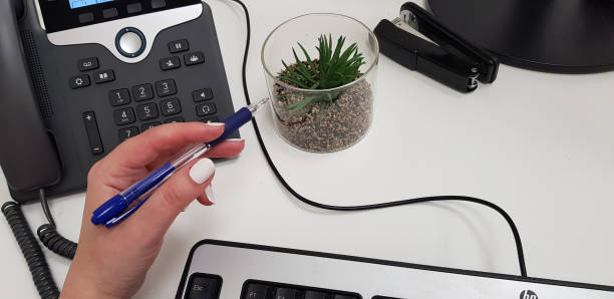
### In this picture, how far from the camera is the glass plant pot seen at (320, 104)? Measure in centimetres.
53.6 cm

### Grasp planning: width of the glass plant pot seen at (320, 104)? Measure in centimetres.
10.6 cm

### From end to end, how long is the blue plastic pen seen at (164, 173)? Measure in centimetres.
14.0 cm

